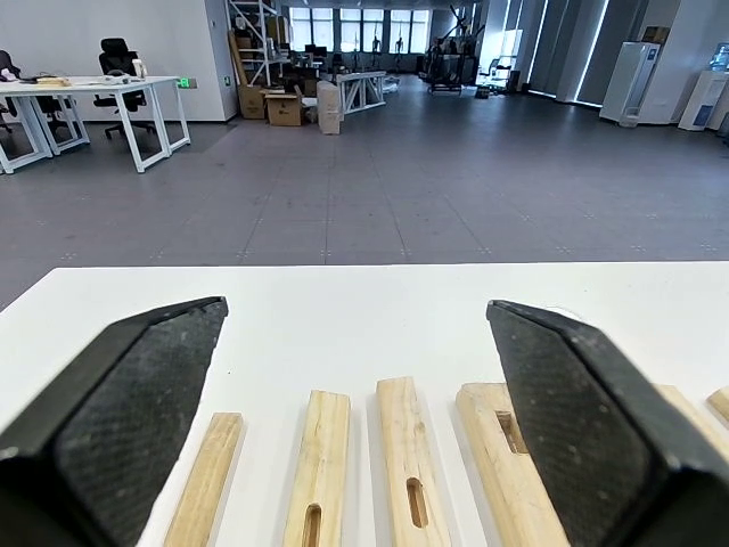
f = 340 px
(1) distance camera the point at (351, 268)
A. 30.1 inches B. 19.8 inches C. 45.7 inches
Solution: B
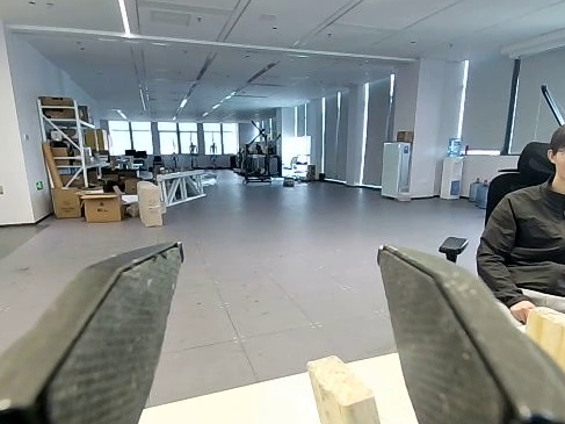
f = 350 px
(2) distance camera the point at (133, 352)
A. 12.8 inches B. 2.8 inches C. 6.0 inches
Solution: B
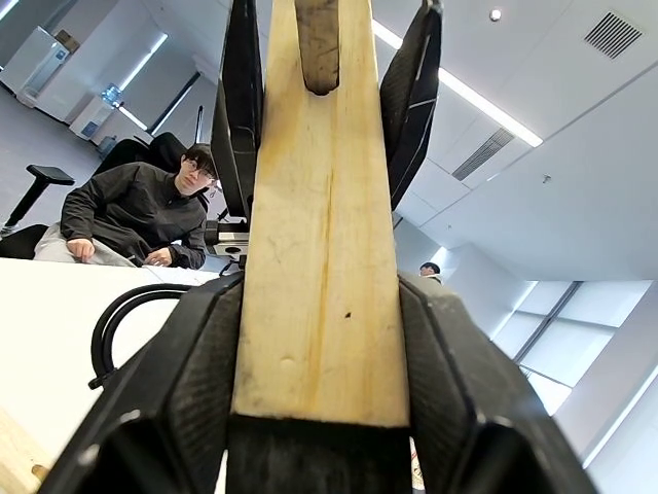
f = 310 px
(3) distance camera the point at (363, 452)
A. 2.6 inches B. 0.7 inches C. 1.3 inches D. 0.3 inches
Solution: A
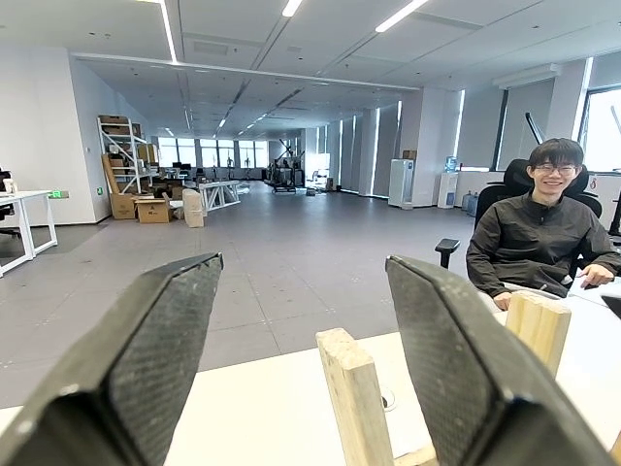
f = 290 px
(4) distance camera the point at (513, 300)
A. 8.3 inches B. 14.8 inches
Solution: A
